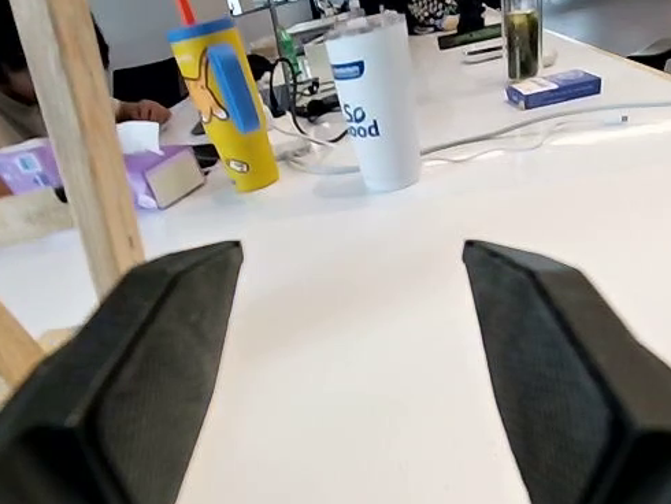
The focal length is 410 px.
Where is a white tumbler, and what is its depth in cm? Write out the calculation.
Location: (369, 51)
Edge pixels: (362, 18), (397, 189)
Size in the image = √((397 − 362)² + (189 − 18)²) = 175 px
True size ≈ 17.8 cm
Distance from the camera = focal length × true size ÷ size in the image = 410 × 17.8 ÷ 175 = 41.7 cm
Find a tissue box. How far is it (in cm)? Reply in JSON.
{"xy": [545, 89], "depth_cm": 59.0}
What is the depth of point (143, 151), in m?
0.613
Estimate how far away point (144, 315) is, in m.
0.063
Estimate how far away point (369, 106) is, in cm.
42.5
